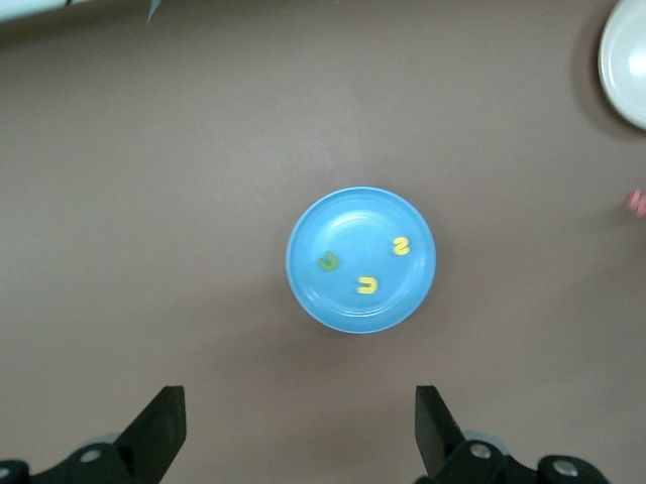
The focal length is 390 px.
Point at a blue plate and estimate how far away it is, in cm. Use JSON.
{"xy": [359, 262], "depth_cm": 54.0}
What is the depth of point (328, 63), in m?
0.52
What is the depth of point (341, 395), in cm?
56.2
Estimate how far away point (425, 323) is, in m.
0.56
